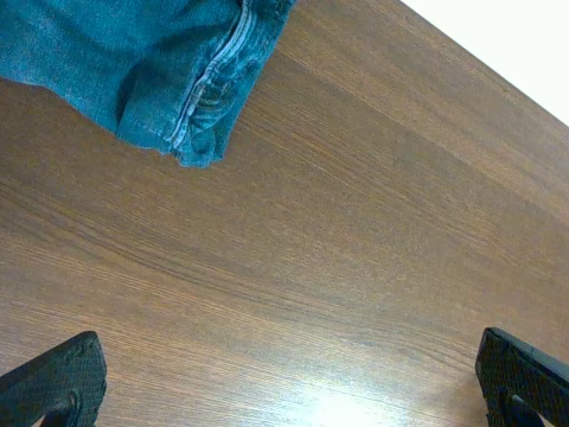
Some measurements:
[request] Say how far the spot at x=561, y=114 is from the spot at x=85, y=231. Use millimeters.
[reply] Approx. 685 mm.
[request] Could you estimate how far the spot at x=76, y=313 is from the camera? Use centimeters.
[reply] Approx. 35.8 cm.
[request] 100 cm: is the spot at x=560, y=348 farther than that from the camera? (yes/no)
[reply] No.
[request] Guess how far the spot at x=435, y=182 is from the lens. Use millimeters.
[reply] Approx. 507 mm.
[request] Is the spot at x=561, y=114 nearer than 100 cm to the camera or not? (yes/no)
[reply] Yes.
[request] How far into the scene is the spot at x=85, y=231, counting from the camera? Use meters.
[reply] Approx. 0.361 m.
